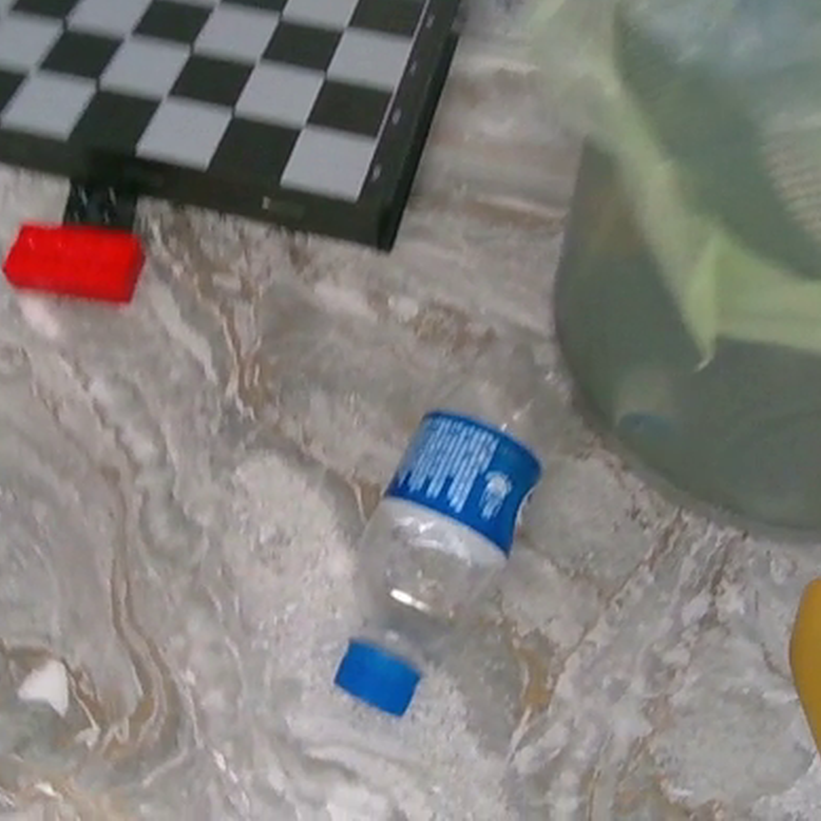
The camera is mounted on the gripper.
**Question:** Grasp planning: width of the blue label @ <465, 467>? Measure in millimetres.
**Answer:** 49 millimetres

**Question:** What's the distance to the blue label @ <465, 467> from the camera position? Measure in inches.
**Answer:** 12.7 inches

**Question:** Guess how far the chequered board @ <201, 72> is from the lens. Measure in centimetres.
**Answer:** 45.8 centimetres

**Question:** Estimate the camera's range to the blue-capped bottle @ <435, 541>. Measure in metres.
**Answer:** 0.313 metres

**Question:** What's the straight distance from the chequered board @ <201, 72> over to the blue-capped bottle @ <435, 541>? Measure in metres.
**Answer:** 0.290 metres

